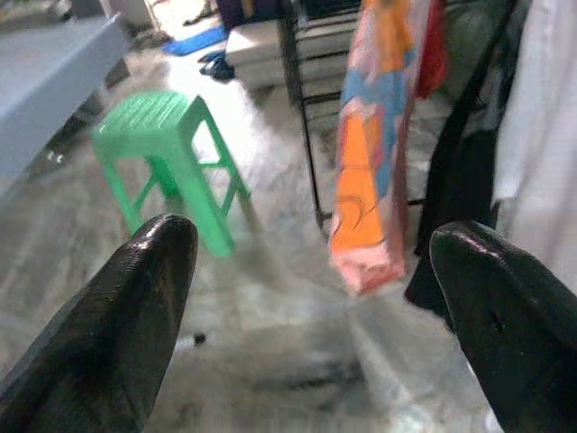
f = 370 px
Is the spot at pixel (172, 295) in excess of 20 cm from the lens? No.
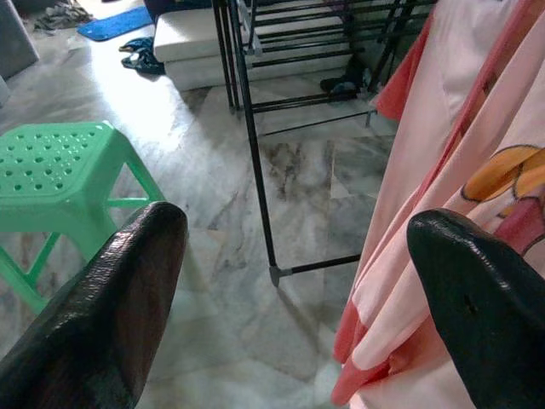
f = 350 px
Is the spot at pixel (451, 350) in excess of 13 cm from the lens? No.
